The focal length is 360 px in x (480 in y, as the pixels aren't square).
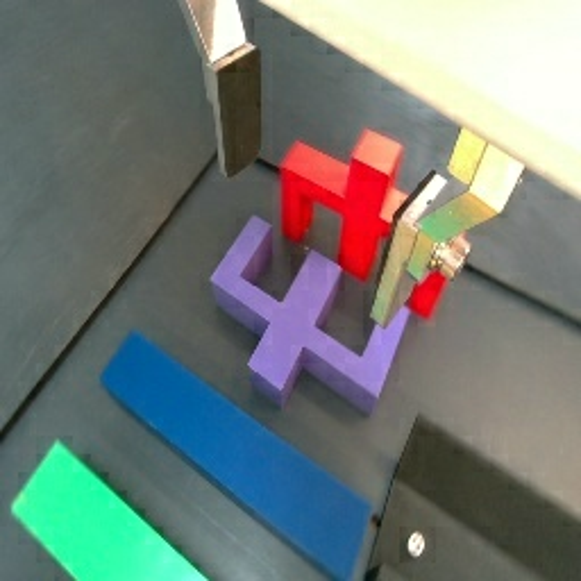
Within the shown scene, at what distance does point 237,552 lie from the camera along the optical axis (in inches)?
9.51

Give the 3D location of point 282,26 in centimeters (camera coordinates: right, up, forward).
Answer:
(-0.1, 21.1, 37.1)

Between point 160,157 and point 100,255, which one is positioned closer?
point 100,255

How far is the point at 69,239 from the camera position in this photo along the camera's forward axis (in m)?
0.307

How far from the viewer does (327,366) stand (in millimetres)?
274

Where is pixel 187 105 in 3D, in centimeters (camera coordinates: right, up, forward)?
(-10.6, 15.5, 39.0)

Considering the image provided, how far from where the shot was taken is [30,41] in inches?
11.39

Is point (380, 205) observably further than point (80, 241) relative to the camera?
No

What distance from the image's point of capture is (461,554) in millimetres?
236

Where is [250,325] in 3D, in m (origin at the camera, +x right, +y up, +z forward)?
(-0.029, -0.021, 0.311)

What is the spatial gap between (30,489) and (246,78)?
0.757 feet

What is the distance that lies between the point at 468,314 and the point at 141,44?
37.4 centimetres

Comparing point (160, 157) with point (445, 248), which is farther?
point (160, 157)

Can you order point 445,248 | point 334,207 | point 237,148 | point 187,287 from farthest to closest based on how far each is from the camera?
point 187,287 > point 334,207 > point 237,148 > point 445,248

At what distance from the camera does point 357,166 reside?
0.268 meters

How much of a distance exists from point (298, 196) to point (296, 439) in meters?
0.159

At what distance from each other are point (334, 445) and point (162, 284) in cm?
19.3

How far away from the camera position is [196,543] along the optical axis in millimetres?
244

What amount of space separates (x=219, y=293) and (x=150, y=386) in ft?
0.280

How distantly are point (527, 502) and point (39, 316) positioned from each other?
0.373 m

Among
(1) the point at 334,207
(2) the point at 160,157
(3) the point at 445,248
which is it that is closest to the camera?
(3) the point at 445,248

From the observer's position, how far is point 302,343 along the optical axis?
10.90 inches

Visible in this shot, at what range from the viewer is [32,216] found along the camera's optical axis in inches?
11.37
